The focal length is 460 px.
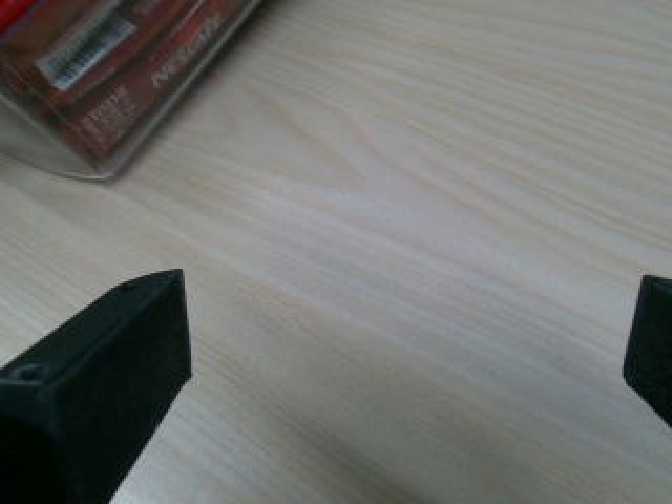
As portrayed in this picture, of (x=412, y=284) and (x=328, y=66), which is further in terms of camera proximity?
(x=328, y=66)

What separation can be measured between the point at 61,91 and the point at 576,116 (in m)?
0.18

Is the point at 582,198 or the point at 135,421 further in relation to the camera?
the point at 582,198

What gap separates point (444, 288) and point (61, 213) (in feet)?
0.45

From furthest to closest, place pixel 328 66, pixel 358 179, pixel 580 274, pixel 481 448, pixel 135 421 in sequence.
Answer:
pixel 328 66 → pixel 358 179 → pixel 580 274 → pixel 481 448 → pixel 135 421

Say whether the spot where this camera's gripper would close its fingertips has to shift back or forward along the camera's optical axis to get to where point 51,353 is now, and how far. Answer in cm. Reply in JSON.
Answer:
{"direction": "back", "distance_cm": 5.1}

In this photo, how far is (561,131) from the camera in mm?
176

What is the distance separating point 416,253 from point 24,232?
13.7 centimetres

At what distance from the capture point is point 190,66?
177 millimetres

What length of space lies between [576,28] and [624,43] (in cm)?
2.2

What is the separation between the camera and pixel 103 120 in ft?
0.52

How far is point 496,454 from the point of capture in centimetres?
12.3

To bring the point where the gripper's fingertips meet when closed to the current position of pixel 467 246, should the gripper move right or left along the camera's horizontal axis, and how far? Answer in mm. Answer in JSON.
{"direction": "right", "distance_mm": 30}

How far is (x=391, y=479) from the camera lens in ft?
0.40

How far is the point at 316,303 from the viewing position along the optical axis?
0.15 metres

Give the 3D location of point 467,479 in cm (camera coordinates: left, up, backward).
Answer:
(-3.5, -6.2, -12.1)

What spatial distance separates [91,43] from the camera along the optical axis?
14.1 centimetres

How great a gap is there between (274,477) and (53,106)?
0.411ft

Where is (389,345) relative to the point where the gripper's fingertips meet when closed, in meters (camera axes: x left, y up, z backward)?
(-0.002, -0.022, -0.027)

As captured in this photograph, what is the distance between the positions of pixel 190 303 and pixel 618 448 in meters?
0.13

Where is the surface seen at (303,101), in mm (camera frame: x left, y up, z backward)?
(13, 62, -188)

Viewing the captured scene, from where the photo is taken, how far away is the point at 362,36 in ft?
0.68

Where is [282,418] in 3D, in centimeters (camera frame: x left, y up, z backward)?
(1.5, -4.8, -13.1)

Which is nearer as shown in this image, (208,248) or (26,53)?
(26,53)

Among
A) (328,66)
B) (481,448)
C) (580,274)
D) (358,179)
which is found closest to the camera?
(481,448)

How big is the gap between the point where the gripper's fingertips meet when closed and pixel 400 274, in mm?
39

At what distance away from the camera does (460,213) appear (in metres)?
0.16
